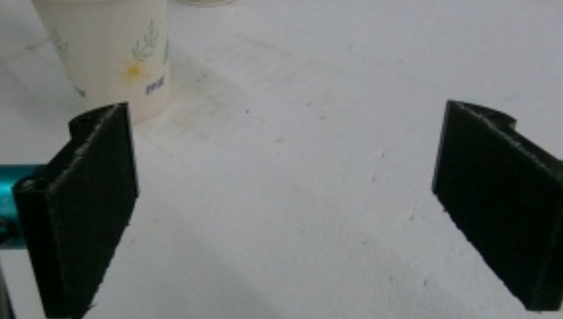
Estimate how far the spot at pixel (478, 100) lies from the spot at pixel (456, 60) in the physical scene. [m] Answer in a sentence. The direct distance between the spot at pixel (456, 60) and the spot at pixel (478, 100) works out to 0.046 m.
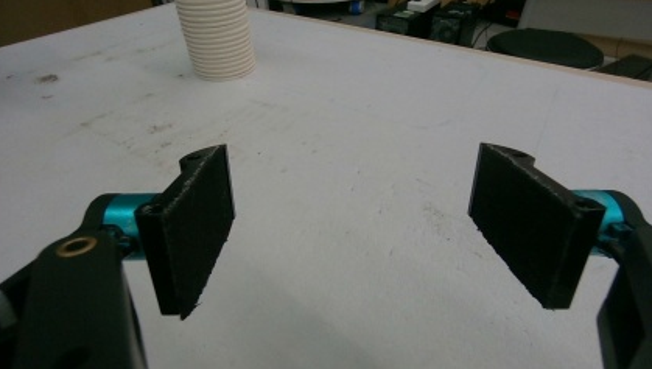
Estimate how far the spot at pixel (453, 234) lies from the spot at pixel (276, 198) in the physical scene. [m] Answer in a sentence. The direct distance between the spot at pixel (276, 198) and the spot at pixel (453, 234) works out to 0.116 m.
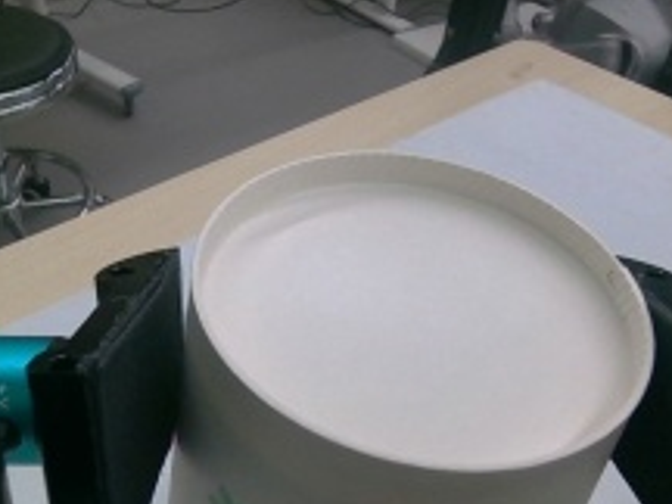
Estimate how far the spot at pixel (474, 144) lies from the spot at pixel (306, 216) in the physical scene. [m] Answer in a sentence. The direct distance between the spot at pixel (306, 216) and the spot at pixel (474, 144) works out to 0.396 m.
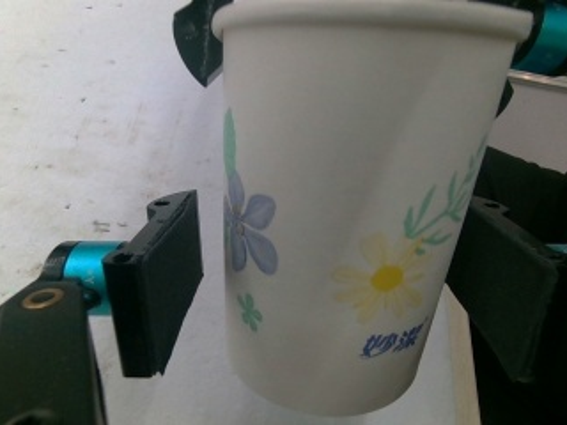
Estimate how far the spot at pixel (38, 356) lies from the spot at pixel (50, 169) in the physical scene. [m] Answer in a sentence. The direct distance between the spot at pixel (50, 169) and the spot at pixel (38, 356) works out to 0.173 m.
